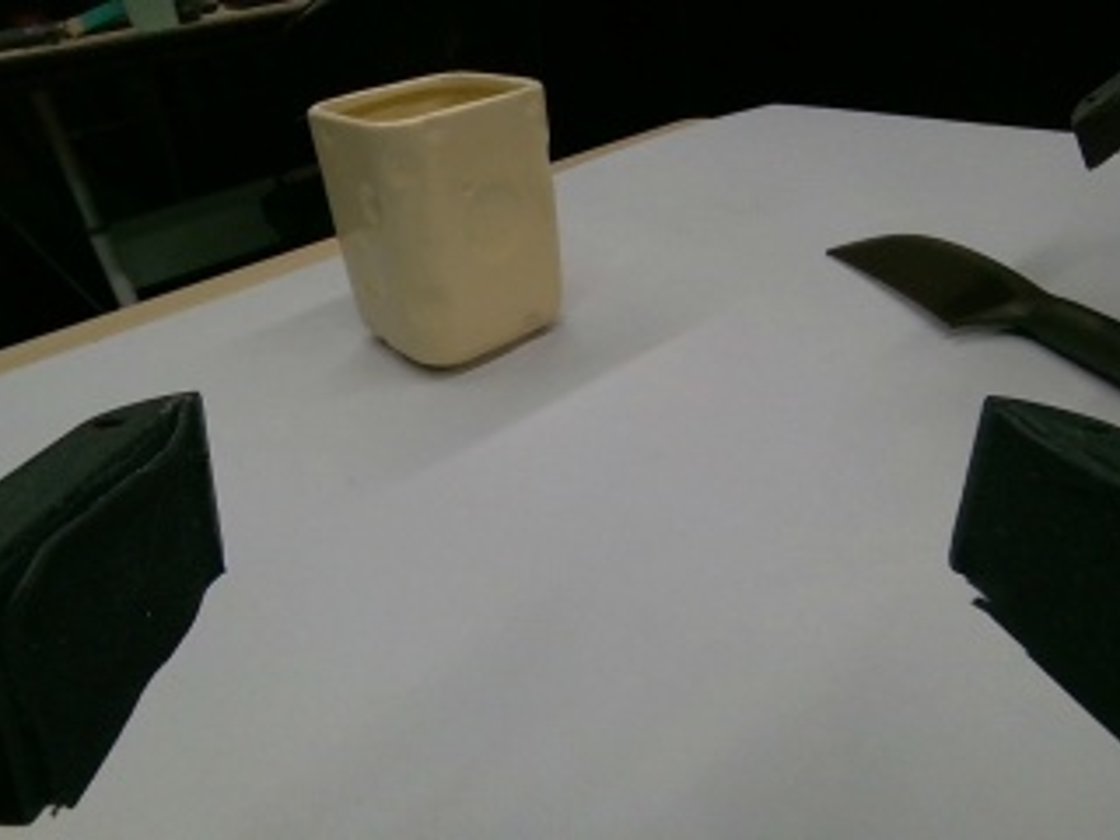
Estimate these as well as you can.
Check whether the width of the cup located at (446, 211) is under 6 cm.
Nope
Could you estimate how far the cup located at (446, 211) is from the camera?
30.2 cm
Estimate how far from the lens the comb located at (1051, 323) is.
30.0 cm
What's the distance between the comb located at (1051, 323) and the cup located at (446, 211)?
24.5 cm
